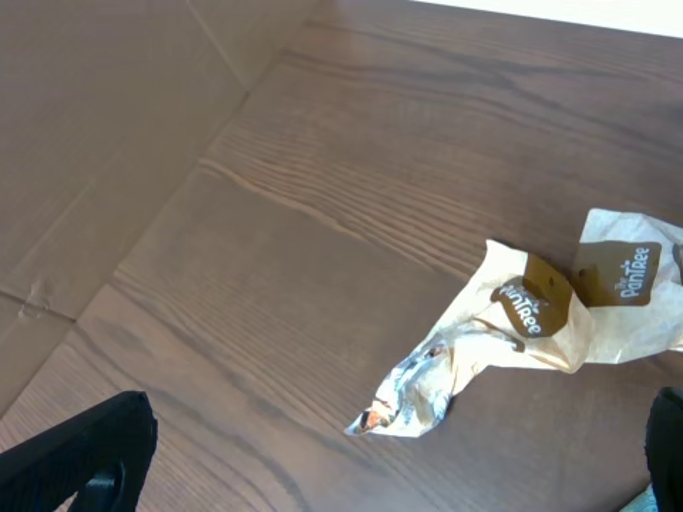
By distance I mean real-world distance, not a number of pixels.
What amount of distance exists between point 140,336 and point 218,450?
17.6 cm

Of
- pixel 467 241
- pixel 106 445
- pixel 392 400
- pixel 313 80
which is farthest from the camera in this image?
pixel 313 80

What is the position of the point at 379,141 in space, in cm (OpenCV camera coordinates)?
(4.6, -13.6, 55.0)

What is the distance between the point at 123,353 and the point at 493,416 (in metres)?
0.413

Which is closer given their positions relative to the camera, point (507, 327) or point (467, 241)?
point (507, 327)

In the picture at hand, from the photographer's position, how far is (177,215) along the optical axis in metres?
0.614

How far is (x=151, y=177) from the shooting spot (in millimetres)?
602

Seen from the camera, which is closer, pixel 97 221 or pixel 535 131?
pixel 535 131

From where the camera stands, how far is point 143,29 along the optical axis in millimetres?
532

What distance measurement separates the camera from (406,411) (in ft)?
1.152

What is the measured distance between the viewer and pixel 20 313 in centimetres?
54.2

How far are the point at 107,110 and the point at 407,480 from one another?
1.631ft

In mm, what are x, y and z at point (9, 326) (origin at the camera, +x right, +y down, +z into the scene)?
(-371, 79, 539)

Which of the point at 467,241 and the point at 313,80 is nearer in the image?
the point at 467,241

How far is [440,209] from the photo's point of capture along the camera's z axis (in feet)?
1.577

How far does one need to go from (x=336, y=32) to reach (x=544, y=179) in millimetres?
387

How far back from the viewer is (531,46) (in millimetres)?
532

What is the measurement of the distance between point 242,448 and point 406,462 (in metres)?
0.159

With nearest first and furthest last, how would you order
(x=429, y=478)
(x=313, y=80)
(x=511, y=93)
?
(x=429, y=478)
(x=511, y=93)
(x=313, y=80)

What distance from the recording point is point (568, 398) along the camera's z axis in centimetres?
36.3

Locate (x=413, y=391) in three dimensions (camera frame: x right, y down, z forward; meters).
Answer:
(0.057, 0.106, 0.358)

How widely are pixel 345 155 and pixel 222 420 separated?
0.323 m

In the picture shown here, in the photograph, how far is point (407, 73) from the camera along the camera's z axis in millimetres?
582
